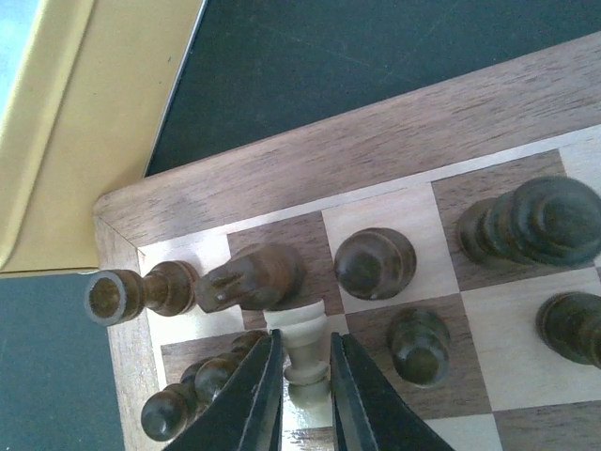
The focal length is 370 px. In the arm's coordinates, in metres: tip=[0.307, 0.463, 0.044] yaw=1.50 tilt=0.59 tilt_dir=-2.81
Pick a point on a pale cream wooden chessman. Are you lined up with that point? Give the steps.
Pale cream wooden chessman: at (301, 324)
Going straight down, the gripper lands at: (307, 354)
Gap right in the picture ≈ 0.000 m
Gap up in the picture ≈ 0.009 m
Picture right, in the arm's axes = (cos(yaw), sin(yaw)) = (cos(1.50), sin(1.50)) = (0.071, 0.997)
Picture up, in the arm's axes = (-sin(yaw), cos(yaw)) = (-0.997, 0.071)
Move = gap right · picture right + gap up · picture up = 0.000 · (0.071, 0.997) + 0.009 · (-0.997, 0.071) = (-0.009, 0.001) m
Target = tip + move = (0.307, 0.463) + (-0.009, 0.001) = (0.298, 0.464) m
Length of the move = √((-0.009)² + 0.001²) = 0.009 m
Lined up (within 0.02 m)? 0.009 < 0.02, so yes
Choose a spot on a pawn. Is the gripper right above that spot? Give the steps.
Pawn: at (377, 260)
Going straight down, the gripper lands at: (307, 354)
Gap right in the picture ≈ 0.020 m
Gap up in the picture ≈ 0.024 m
Picture right, in the arm's axes = (cos(yaw), sin(yaw)) = (cos(1.50), sin(1.50)) = (0.071, 0.997)
Picture up, in the arm's axes = (-sin(yaw), cos(yaw)) = (-0.997, 0.071)
Move = gap right · picture right + gap up · picture up = 0.020 · (0.071, 0.997) + 0.024 · (-0.997, 0.071) = (-0.023, 0.022) m
Target = tip + move = (0.307, 0.463) + (-0.023, 0.022) = (0.284, 0.485) m
Length of the move = √((-0.023)² + 0.022²) = 0.032 m
Lined up (within 0.02 m)? 0.032 ≥ 0.02, so no
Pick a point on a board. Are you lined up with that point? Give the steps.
Board: at (508, 395)
Going straight down, the gripper lands at: (307, 354)
Gap right in the picture ≈ 0.049 m
Gap up in the picture ≈ -0.009 m
Picture right, in the arm's axes = (cos(yaw), sin(yaw)) = (cos(1.50), sin(1.50)) = (0.071, 0.997)
Picture up, in the arm's axes = (-sin(yaw), cos(yaw)) = (-0.997, 0.071)
Move = gap right · picture right + gap up · picture up = 0.049 · (0.071, 0.997) + (-0.009) · (-0.997, 0.071) = (0.012, 0.048) m
Target = tip + move = (0.307, 0.463) + (0.012, 0.048) = (0.319, 0.511) m
Length of the move = √(0.012² + 0.048²) = 0.049 m
Lined up (within 0.02 m)? 0.049 ≥ 0.02, so no
